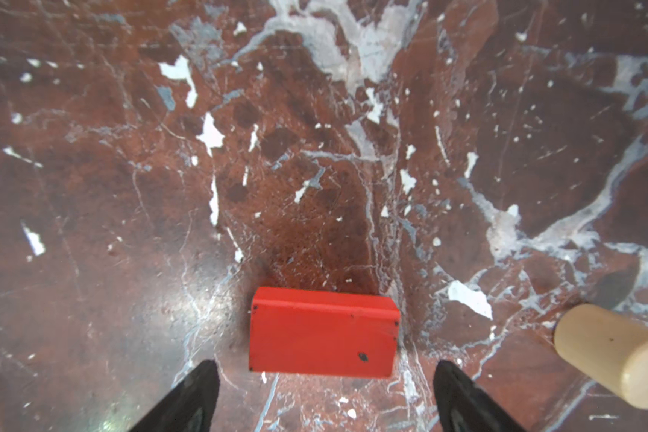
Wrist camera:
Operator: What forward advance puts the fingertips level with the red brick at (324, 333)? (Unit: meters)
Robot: Close to 0.012m.
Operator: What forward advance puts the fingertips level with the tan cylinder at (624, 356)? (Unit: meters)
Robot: Close to 0.005m.
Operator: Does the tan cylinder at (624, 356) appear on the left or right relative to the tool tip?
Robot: Right!
